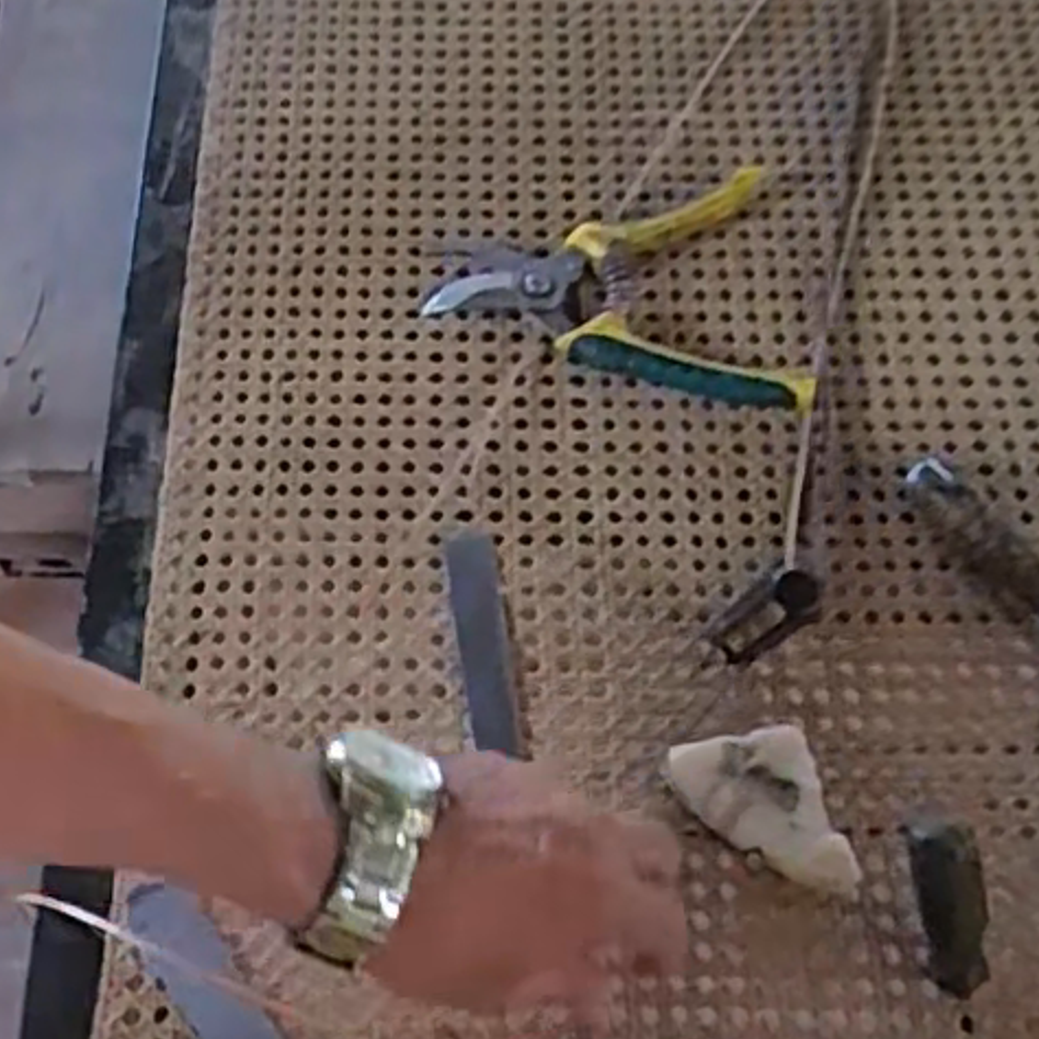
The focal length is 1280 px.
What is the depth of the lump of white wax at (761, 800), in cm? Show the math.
Edges: (774, 724), (848, 899)
True size across the line of sight ≈ 7.8 cm
Apparent size = √((848 - 774)² + (899 - 724)²) = 190 px
Depth = focal length · true size / apparent size = 1280 · 7.8 / 190 = 52.5 cm
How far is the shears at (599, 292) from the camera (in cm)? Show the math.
Edges: (419, 307), (814, 395)
True size across the line of sight ≈ 20.1 cm
Apparent size = √((814 - 419)² + (395 - 307)²) = 405 px
Depth = focal length · true size / apparent size = 1280 · 20.1 / 405 = 63.5 cm
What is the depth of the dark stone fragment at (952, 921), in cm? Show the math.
Edges: (939, 821), (966, 999)
True size across the line of sight ≈ 6.7 cm
Apparent size = √((966 - 939)² + (999 - 821)²) = 180 px
Depth = focal length · true size / apparent size = 1280 · 6.7 / 180 = 47.6 cm
